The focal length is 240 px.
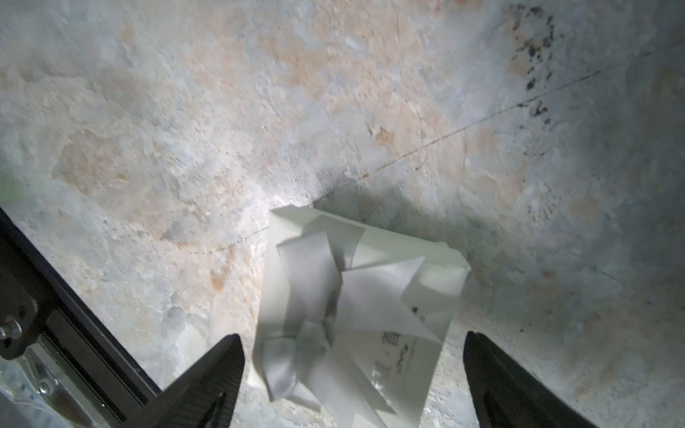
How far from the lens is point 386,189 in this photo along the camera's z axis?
11.5 centimetres

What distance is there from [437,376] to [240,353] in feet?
0.317

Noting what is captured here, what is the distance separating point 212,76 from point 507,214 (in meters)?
0.157

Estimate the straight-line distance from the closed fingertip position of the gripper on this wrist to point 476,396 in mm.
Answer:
49

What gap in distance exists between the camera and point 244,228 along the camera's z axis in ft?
0.440

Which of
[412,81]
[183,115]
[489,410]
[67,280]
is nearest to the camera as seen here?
[489,410]

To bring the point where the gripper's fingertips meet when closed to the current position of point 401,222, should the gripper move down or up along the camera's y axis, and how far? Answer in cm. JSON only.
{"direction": "up", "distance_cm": 4.6}

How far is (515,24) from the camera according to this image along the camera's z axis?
0.096 metres

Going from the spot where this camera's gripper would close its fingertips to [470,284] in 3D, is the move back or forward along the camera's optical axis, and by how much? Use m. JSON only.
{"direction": "forward", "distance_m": 0.018}

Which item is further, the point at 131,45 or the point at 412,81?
the point at 131,45

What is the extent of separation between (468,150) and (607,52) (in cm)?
5.8

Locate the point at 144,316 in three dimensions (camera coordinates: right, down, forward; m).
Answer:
(-0.136, 0.065, 0.159)

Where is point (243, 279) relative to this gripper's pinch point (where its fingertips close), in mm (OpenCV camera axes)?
(-61, -14, 44)

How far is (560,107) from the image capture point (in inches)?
3.80

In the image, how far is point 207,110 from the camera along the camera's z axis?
0.420 feet

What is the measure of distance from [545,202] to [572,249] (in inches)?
0.88

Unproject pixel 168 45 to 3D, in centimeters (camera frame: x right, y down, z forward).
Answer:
(-9.6, -8.2, 12.7)

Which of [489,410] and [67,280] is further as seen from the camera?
[67,280]

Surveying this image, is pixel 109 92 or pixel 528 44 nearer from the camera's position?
pixel 528 44

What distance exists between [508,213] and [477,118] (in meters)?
0.041

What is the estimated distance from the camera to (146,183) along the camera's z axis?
14.3cm

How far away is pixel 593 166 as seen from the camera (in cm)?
9.7

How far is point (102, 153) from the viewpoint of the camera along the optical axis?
0.147 metres

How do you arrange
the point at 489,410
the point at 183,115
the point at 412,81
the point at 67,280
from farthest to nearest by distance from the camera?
the point at 67,280 → the point at 183,115 → the point at 412,81 → the point at 489,410

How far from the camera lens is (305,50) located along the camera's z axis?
0.113 meters

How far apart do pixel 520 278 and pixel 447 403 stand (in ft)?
0.234

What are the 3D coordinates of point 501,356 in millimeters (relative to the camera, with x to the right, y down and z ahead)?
(51, 46, 81)
